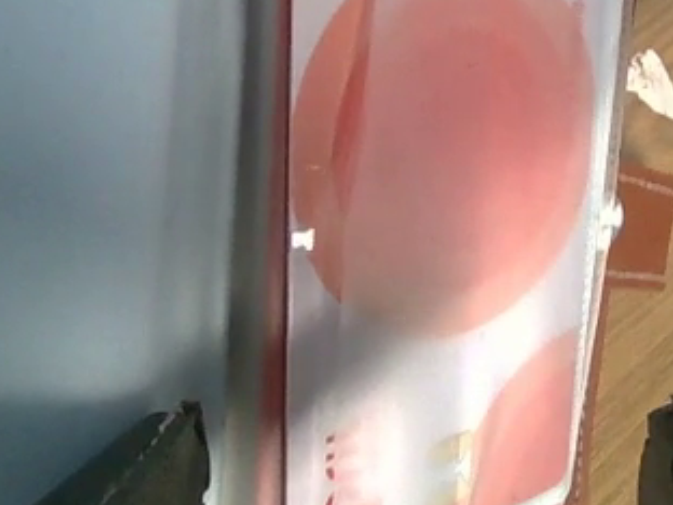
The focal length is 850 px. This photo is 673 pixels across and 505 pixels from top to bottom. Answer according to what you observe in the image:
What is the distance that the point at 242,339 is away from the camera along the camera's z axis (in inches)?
4.10

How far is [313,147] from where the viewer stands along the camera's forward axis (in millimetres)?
99

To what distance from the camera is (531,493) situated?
13.9cm

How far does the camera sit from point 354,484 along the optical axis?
11.4 centimetres

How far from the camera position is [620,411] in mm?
166

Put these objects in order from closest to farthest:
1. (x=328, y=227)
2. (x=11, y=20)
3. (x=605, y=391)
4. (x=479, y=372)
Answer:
1. (x=11, y=20)
2. (x=328, y=227)
3. (x=479, y=372)
4. (x=605, y=391)

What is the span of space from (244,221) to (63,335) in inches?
0.90

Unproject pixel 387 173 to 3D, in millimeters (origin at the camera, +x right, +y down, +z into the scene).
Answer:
(6, -10, 105)

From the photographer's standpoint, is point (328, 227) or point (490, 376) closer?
point (328, 227)

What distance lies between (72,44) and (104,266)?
0.077 ft

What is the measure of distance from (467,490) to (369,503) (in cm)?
1.9

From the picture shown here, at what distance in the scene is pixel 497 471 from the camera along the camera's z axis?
132 mm

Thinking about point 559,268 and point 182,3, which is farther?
point 559,268

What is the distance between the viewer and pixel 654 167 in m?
0.16

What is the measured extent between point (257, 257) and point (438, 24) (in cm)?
3.7

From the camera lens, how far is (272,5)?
9.4 centimetres

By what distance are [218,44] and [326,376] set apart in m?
0.04

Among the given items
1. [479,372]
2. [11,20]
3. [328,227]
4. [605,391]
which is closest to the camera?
[11,20]

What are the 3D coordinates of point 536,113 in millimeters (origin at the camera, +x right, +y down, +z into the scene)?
(29, -20, 118)

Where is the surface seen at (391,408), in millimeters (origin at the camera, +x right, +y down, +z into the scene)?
(8, 21, 115)

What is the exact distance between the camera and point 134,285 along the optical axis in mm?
95

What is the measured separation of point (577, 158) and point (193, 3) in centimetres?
6.4
